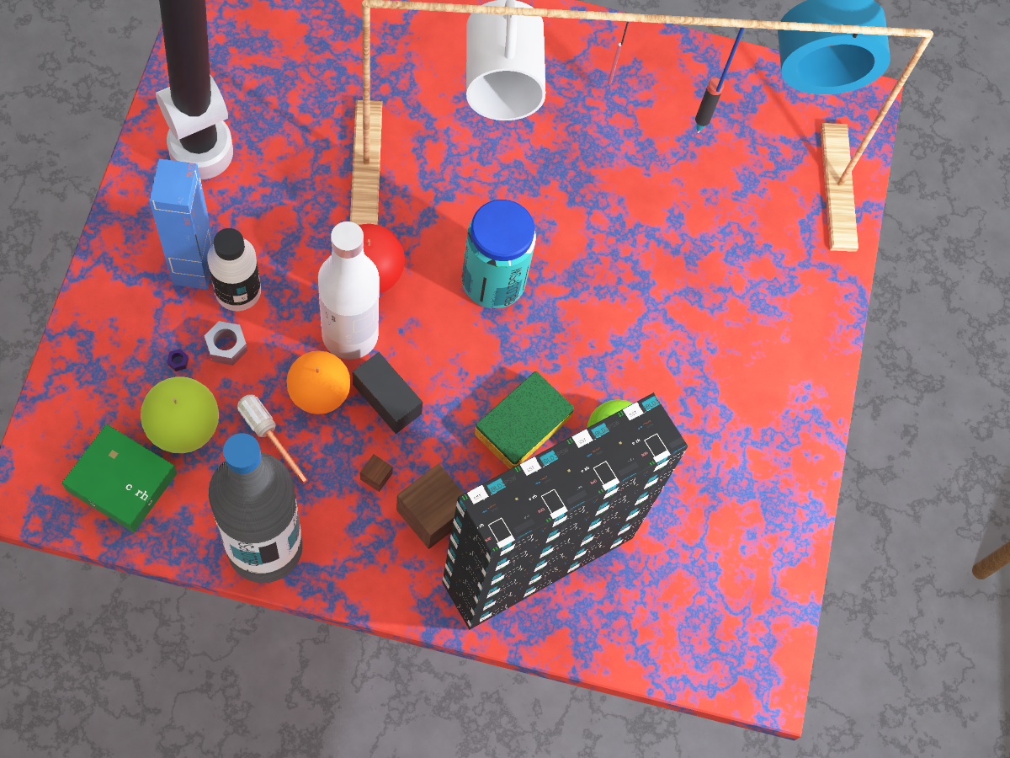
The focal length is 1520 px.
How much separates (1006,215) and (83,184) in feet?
5.36

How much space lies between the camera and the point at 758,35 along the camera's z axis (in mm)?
2846

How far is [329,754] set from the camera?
2.31m

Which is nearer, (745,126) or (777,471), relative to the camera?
(777,471)

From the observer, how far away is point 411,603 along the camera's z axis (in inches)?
60.14

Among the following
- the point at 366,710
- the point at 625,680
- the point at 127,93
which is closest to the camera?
the point at 625,680

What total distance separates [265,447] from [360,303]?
0.649 ft

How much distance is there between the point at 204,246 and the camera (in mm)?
1573

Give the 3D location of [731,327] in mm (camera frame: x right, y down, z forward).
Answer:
(248, -57, 1668)

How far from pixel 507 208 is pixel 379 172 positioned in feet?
0.68

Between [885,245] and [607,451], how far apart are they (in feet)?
5.13

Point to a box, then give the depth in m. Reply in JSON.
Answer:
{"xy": [119, 477], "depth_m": 1.520}

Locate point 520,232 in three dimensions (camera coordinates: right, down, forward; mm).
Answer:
(16, -148, 1543)

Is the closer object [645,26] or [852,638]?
[645,26]

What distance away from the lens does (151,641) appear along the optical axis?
2.35 metres

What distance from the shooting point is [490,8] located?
1.42 meters

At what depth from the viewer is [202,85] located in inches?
59.63

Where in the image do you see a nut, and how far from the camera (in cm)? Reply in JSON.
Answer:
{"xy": [175, 354], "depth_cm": 159.7}

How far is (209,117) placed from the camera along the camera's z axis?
1.59 m
